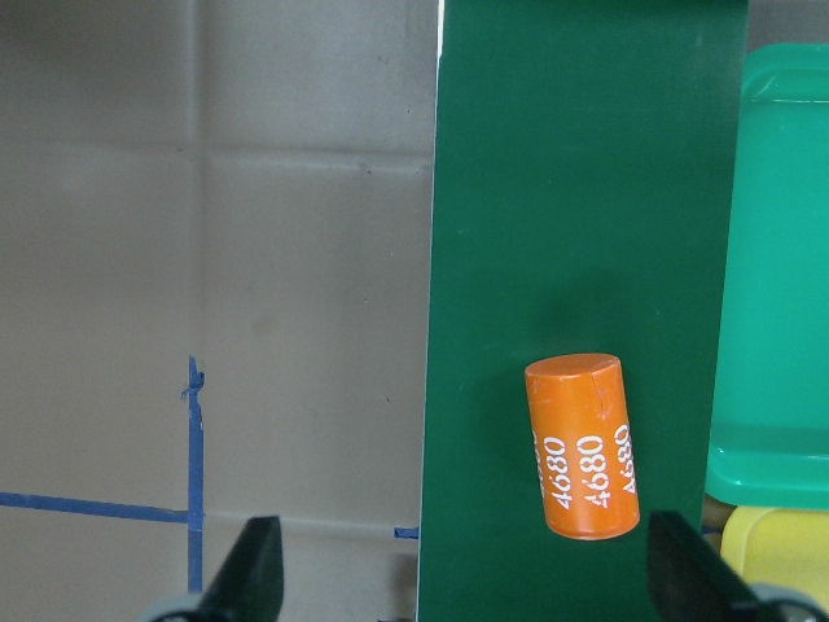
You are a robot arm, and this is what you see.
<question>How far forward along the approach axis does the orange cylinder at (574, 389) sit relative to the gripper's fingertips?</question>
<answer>10.5 cm</answer>
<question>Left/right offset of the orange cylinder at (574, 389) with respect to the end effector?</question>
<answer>5.7 cm right</answer>
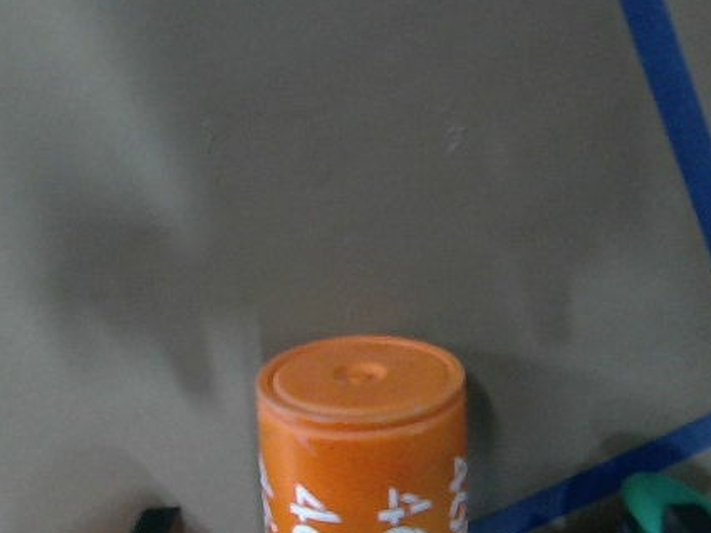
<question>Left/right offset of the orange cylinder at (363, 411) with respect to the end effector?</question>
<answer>1.3 cm left</answer>
